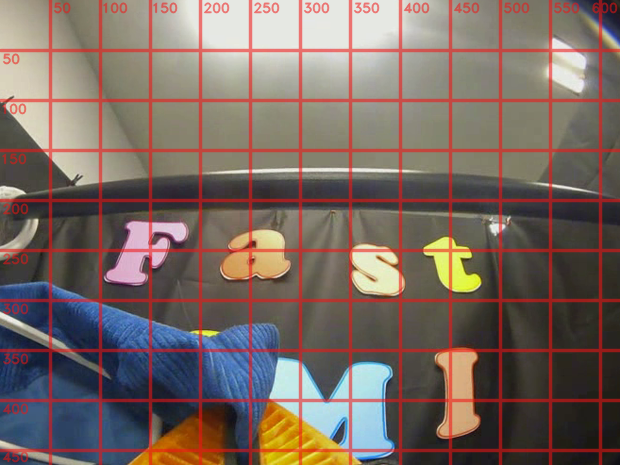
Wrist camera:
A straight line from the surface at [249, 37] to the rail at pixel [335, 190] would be 1.78 metres long.
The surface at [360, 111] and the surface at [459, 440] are 1.96 metres apart.
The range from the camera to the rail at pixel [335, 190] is 0.12 metres.
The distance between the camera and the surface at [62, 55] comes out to 1.02 metres.
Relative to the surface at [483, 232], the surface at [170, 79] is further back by 0.44 metres.
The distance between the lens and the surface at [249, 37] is 1.36 metres.
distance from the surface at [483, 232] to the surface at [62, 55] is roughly 2.39 metres
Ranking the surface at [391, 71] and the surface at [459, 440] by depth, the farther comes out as the surface at [391, 71].
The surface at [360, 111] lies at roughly 1.84 metres from the camera.
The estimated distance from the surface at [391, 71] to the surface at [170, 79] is 1.36 metres.
